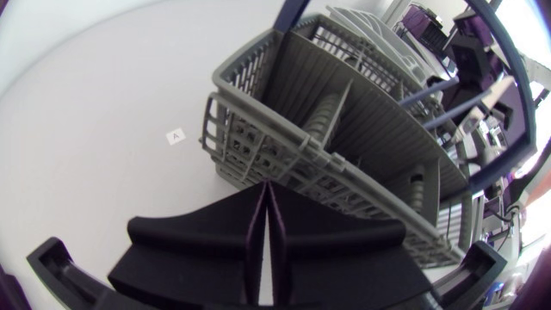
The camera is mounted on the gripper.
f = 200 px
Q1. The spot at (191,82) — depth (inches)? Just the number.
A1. 8.9

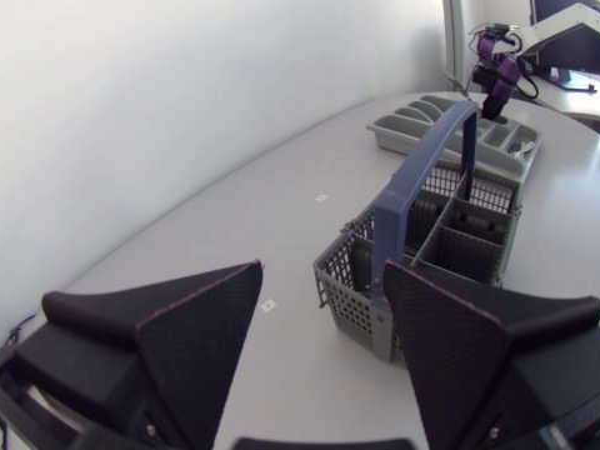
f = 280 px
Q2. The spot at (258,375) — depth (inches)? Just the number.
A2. 11.5

